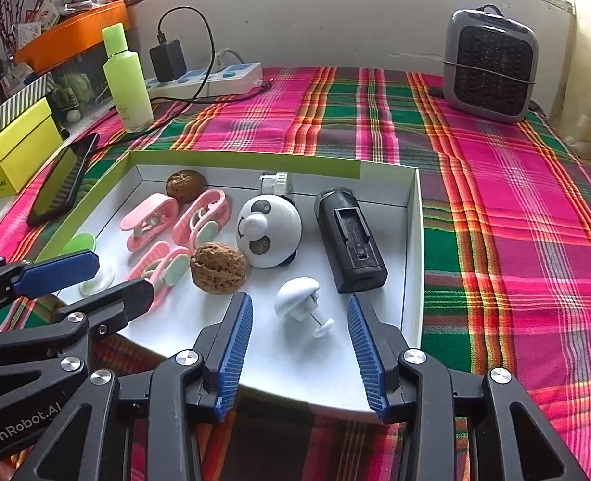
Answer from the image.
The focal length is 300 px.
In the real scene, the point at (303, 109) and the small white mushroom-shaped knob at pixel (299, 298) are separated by 25.3 cm, point to point.
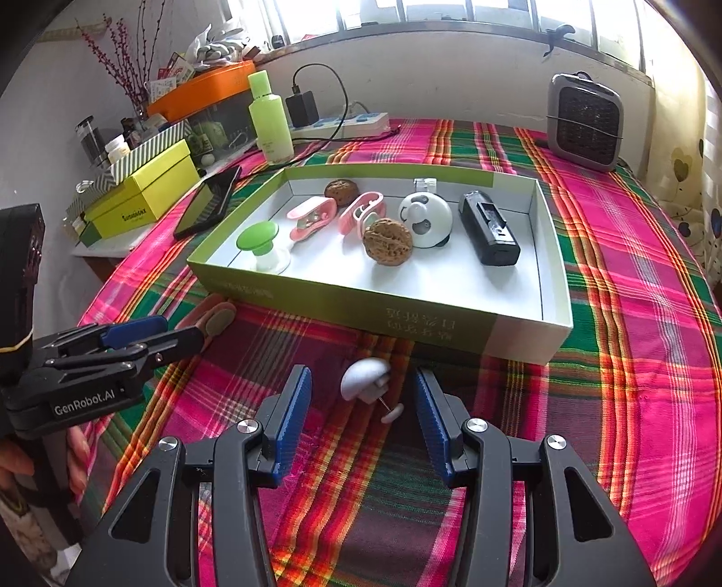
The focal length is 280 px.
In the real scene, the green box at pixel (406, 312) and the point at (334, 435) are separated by 6.7 cm, point to point.
